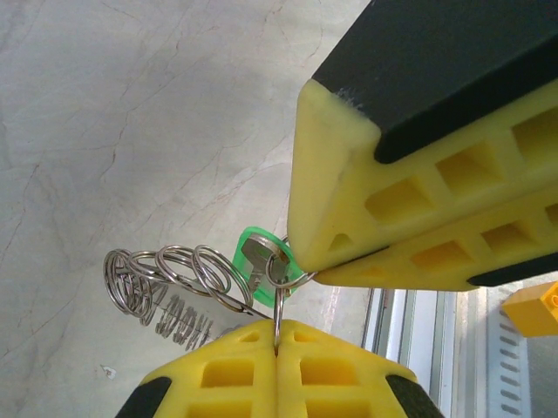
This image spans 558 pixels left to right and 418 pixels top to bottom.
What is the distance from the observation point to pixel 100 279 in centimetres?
23.5

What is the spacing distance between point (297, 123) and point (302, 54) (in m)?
0.341

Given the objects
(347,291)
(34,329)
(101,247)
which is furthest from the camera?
(347,291)

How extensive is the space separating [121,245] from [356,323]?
7.40 inches

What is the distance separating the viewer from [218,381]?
0.072 m

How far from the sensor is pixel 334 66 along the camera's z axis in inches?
2.78

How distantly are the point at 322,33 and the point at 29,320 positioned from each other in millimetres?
399

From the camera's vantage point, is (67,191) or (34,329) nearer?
(34,329)

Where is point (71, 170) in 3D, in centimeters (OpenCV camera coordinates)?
(-15.6, -3.1, 26.1)

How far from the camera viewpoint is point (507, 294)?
315mm

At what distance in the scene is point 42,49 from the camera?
11.75 inches

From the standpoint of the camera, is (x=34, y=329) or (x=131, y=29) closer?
(x=34, y=329)

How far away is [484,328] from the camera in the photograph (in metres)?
0.295

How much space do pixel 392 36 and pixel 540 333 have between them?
13.23 inches

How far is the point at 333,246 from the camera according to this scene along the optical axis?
69 millimetres

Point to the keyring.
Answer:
(277,305)

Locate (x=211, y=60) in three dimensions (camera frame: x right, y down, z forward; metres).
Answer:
(-0.063, -0.151, 0.342)

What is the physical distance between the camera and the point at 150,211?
10.38 inches
